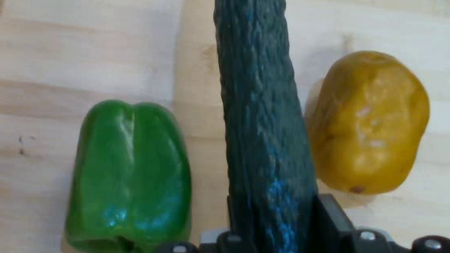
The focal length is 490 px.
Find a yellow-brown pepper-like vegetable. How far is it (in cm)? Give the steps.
Position in the image: (367, 122)
Opposite edges: (344, 190), (390, 56)
Span in pixels = sqrt((390 - 344)**2 + (190 - 56)**2) = 142 px
Physical span ~ 8.6 cm
Depth = focal length * physical span / span in pixels = 490 * 8.6 / 142 = 29.7 cm
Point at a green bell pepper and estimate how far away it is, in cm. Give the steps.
Position in the image: (131, 192)
Opposite edges: (73, 172), (191, 190)
Span in pixels = sqrt((191 - 73)**2 + (190 - 172)**2) = 119 px
Physical span ~ 6.0 cm
Depth = focal length * physical span / span in pixels = 490 * 6.0 / 119 = 24.7 cm
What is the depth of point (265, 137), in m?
0.175
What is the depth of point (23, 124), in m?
0.312
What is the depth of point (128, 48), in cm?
33.8
